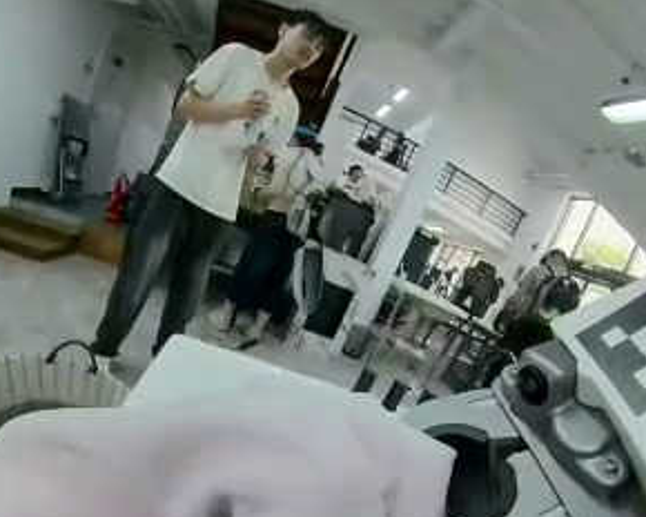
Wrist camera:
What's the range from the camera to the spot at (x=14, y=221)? approximately 2.50 m
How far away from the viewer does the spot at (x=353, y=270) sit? approximately 2.61 m
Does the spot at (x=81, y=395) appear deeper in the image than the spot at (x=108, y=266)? no
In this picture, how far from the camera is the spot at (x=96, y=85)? approximately 3.67 m
